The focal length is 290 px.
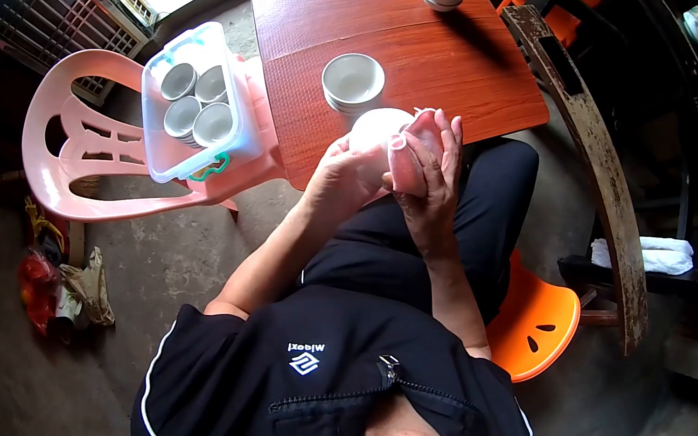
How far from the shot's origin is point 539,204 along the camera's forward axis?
1039 millimetres

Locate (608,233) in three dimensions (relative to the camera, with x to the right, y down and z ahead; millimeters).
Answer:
(677, 55, 520)

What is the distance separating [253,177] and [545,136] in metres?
1.150

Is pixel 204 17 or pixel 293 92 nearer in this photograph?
pixel 293 92

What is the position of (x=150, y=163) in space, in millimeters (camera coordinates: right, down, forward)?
(-410, -104, 481)

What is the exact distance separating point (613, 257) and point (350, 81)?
2.587 ft

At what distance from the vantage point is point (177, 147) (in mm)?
555

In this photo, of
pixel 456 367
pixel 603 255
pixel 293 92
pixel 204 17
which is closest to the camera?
pixel 456 367

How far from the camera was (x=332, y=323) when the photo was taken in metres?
0.278

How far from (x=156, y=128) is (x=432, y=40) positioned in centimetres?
63.6

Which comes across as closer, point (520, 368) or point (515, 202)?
point (515, 202)

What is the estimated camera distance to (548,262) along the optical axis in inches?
41.06

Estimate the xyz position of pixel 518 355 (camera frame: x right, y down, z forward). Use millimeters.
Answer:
(421, 356, 569)

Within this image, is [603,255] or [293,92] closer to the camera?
[293,92]

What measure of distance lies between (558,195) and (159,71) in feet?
4.838

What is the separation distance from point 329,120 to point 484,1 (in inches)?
20.39

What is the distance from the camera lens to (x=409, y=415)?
195mm

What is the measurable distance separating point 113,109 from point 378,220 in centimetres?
155.9

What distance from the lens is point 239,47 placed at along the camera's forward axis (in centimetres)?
113.6

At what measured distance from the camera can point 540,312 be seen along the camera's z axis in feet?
1.986

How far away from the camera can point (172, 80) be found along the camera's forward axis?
540 mm

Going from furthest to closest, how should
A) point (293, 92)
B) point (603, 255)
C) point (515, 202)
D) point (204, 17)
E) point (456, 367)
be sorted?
point (204, 17) > point (603, 255) > point (293, 92) > point (515, 202) > point (456, 367)

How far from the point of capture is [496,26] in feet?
1.638
